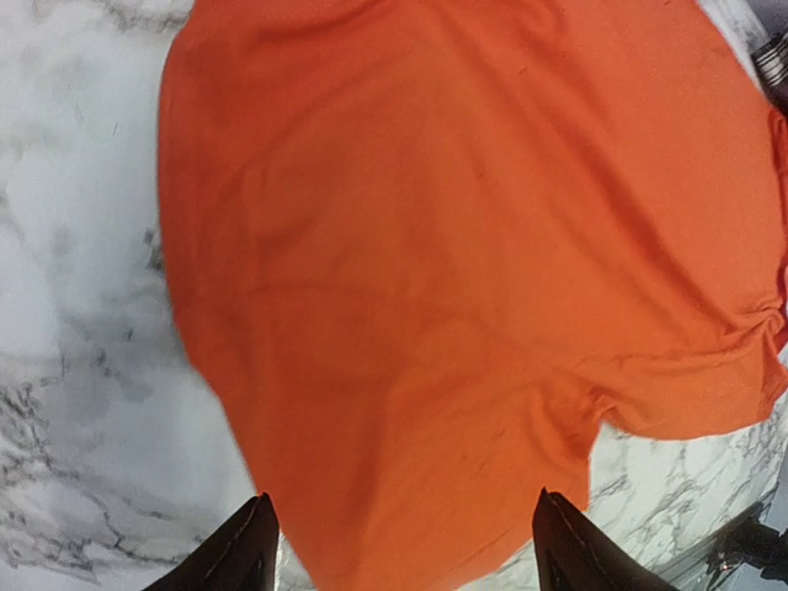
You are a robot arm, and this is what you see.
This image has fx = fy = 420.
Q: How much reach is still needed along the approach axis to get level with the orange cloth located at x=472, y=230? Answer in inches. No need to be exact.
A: Roughly 4 inches
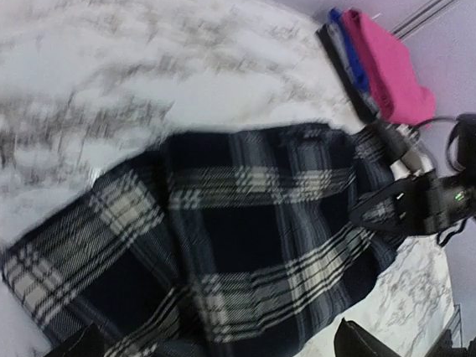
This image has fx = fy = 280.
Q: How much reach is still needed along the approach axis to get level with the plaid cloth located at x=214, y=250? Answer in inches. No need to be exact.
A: Roughly 3 inches
